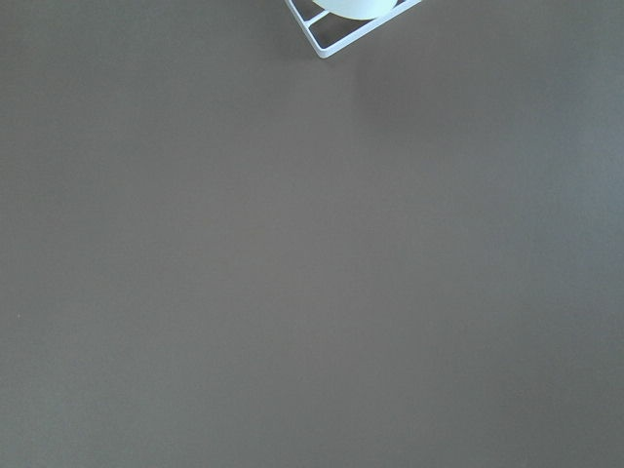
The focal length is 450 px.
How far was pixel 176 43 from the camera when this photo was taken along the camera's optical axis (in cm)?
36.7

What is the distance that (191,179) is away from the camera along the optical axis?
364mm

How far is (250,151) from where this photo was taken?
36.3 cm

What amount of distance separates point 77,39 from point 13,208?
0.147 meters

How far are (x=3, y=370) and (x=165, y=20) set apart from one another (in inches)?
12.27

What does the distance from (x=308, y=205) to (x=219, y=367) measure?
0.482ft

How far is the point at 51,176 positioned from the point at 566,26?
432 millimetres

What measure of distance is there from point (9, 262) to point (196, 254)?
153mm

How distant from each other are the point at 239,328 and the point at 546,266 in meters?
0.247

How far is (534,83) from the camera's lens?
360 mm

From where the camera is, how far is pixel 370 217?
360 millimetres

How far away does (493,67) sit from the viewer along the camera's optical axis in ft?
1.184

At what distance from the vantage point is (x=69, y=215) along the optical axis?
36.6cm

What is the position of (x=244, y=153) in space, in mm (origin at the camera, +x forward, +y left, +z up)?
(364, 55, 67)

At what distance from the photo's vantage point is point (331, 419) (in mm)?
358

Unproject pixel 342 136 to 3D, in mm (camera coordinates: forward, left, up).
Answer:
(362, -24, 80)

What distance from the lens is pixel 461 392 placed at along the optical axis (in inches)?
14.02

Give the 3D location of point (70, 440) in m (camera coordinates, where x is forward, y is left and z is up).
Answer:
(0.362, 0.194, -0.163)
